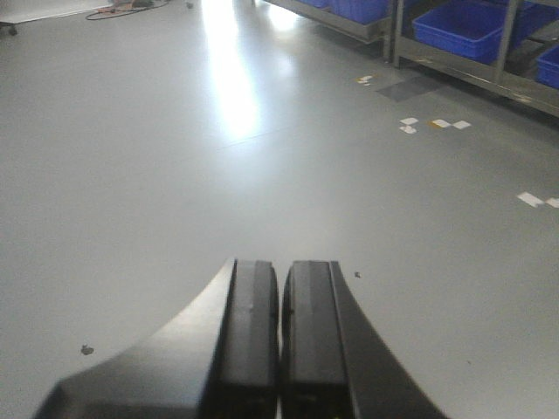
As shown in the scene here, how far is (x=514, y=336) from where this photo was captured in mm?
1052

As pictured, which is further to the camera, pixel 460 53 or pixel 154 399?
pixel 460 53

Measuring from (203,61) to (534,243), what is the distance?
222.5 centimetres

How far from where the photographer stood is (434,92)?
7.055 ft

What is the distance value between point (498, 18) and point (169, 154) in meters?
1.701

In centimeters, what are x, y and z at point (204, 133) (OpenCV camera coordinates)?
(-30.5, -27.1, 206.4)

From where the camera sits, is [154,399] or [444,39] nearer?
[154,399]

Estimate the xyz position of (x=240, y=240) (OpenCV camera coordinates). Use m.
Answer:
(-0.092, 0.167, 1.430)

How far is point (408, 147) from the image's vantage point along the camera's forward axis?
5.824 feet

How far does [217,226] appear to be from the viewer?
1503 mm

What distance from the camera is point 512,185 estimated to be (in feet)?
4.966

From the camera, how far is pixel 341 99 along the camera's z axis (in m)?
2.204

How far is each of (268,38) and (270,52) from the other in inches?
10.87

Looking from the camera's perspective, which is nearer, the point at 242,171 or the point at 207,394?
the point at 207,394

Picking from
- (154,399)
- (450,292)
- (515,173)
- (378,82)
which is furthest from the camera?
(378,82)

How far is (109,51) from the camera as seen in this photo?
3.217 meters

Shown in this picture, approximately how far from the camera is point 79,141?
2.124 m

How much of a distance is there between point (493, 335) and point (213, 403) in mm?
1176

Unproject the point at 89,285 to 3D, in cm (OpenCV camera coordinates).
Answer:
(-55.6, 29.5, 134.9)

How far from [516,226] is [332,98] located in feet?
3.754

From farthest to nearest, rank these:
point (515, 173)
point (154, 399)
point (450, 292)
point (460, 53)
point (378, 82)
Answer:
point (378, 82) > point (460, 53) > point (515, 173) > point (450, 292) > point (154, 399)

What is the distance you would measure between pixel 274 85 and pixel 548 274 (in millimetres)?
1668

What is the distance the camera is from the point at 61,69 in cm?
301.4
